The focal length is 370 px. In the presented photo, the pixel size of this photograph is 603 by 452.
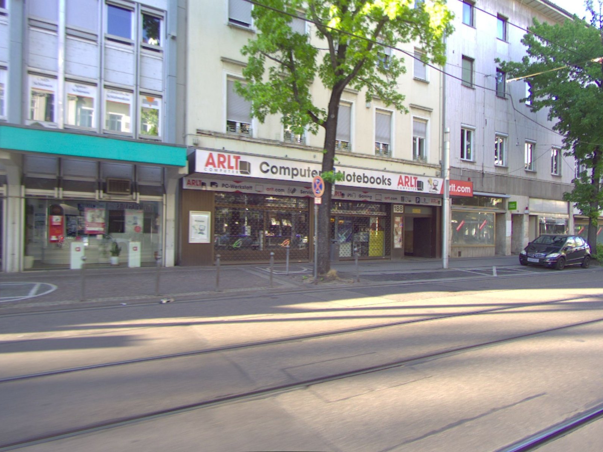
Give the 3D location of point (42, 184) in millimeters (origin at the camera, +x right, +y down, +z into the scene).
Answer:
(-8468, -1310, 11830)

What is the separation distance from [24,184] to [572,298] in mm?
15924

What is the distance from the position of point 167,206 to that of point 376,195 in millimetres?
10012

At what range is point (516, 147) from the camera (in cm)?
2494

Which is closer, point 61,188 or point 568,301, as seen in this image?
point 568,301

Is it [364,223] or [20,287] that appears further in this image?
[364,223]

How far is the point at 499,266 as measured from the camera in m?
17.4

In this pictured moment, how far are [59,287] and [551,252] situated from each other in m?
20.1

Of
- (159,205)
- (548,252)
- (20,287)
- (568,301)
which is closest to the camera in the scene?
(568,301)

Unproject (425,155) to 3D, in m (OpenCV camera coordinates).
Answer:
(6.73, -3.71, 20.53)

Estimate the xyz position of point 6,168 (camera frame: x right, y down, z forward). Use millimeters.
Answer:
(-8304, -1550, 10152)

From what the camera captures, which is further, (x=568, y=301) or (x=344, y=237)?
(x=344, y=237)

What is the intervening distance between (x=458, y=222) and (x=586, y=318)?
51.3ft

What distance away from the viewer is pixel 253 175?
13.1 m

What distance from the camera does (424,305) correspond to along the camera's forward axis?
26.7 ft

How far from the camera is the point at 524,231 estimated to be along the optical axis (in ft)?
83.0

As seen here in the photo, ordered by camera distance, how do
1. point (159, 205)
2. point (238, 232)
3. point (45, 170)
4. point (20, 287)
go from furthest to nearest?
1. point (238, 232)
2. point (159, 205)
3. point (45, 170)
4. point (20, 287)

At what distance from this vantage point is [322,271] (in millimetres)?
11679

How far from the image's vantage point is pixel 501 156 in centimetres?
2429

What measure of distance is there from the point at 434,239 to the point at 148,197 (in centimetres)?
1502

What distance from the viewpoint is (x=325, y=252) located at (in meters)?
11.8

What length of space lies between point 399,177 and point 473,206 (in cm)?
817

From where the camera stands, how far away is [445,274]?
1435cm
